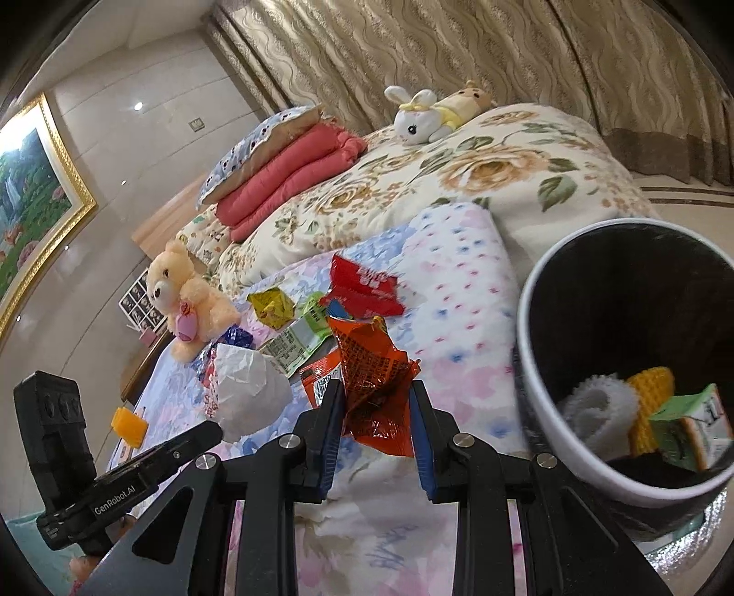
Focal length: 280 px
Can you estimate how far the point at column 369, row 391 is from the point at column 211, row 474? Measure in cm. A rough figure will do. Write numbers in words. Seven centimetres.
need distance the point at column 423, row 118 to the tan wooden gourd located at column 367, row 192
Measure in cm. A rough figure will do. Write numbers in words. Tan wooden gourd not visible.
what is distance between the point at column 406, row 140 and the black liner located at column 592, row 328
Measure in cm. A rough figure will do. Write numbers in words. Seventy centimetres.
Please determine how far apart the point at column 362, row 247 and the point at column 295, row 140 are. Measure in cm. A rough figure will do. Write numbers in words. Sixty-six centimetres.
